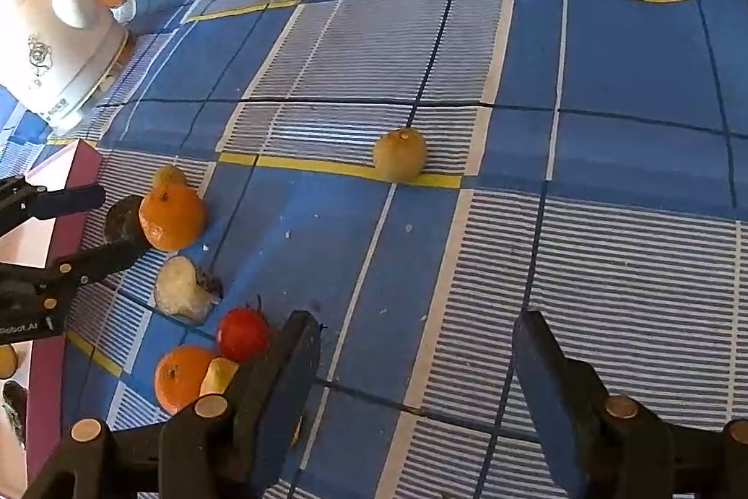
Horizontally speaking, is the small yellow fruit located at column 402, row 151 between the red tomato located at column 242, row 336 and the right edge of the image?
[A] yes
[B] no

A

If you slide a sheet of paper up over the printed photo from its bottom edge, which of the small yellow fruit located at column 402, row 151 or the red tomato located at column 242, row 336 gets hidden first?
[A] the red tomato
[B] the small yellow fruit

A

